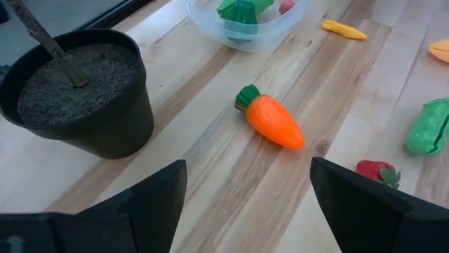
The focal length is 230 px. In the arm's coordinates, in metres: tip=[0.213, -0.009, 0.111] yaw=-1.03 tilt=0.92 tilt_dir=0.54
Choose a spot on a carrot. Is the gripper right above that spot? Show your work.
Carrot: pixel (273, 121)
Spot straight below the gripper: (238, 222)
Gap right in the picture ≈ 0.039 m
Gap up in the picture ≈ 0.093 m
Picture right, in the arm's axes = (cos(yaw), sin(yaw)) = (cos(-1.03), sin(-1.03)) = (0.515, -0.857)
Picture up, in the arm's axes = (-sin(yaw), cos(yaw)) = (0.857, 0.515)
Move = gap right × picture right + gap up × picture up = 0.039 × (0.515, -0.857) + 0.093 × (0.857, 0.515) = (0.100, 0.014) m
New position = tip + move = (0.213, -0.009) + (0.100, 0.014) = (0.313, 0.005) m
Distance to move = √(0.100² + 0.014²) = 0.101 m
Lined up (within 0.02 m)? 0.101 ≥ 0.02, so no
